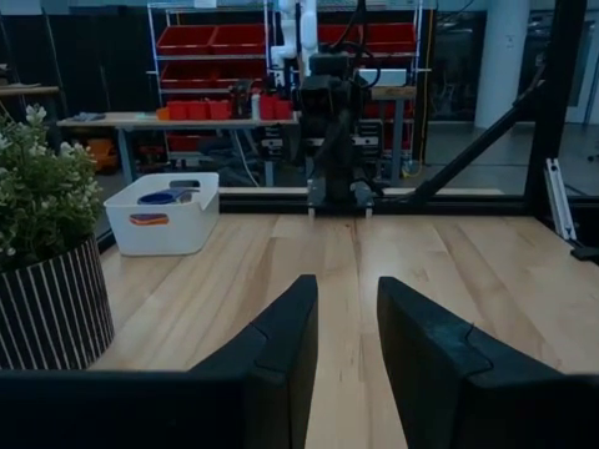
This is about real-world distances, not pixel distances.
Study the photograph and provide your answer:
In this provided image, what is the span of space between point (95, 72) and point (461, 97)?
401.7 centimetres

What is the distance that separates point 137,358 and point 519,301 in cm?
42.0

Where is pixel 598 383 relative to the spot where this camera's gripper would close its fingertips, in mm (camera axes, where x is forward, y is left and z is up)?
(-72, -13, 5)

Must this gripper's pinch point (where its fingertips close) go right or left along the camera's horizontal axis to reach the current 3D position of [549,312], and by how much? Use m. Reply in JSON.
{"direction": "right", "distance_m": 0.266}

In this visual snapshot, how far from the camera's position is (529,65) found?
4591mm

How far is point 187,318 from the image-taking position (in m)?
0.453

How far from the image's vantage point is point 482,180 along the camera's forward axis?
13.373 feet

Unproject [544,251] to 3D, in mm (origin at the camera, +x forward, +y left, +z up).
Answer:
(587, -369, -41)

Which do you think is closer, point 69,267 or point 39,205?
point 39,205

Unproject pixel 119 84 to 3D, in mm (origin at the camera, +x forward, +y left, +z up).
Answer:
(3836, 1677, 1307)

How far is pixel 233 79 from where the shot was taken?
3945 millimetres

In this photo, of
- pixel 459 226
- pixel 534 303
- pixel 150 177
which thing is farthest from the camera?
pixel 150 177

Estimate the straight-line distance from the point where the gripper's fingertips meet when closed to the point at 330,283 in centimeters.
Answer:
41.2

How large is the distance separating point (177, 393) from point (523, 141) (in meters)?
6.133

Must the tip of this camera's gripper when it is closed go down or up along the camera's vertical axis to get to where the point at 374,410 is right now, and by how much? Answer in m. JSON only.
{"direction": "down", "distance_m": 0.129}

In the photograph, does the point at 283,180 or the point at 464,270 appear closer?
the point at 464,270

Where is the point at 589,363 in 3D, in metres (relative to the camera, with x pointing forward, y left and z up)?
(0.357, -0.269, -0.129)

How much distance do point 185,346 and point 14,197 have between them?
0.199 metres

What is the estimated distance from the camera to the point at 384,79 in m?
2.581

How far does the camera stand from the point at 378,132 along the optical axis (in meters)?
0.570

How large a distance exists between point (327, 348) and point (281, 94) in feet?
8.636

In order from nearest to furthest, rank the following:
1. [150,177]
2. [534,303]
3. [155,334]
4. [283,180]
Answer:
[155,334], [534,303], [150,177], [283,180]

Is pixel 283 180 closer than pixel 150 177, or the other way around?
pixel 150 177

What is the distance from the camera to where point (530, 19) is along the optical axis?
446.3 cm

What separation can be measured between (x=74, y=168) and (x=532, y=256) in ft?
1.921

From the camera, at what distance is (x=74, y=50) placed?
3.742 meters

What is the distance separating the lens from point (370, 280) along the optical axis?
520mm
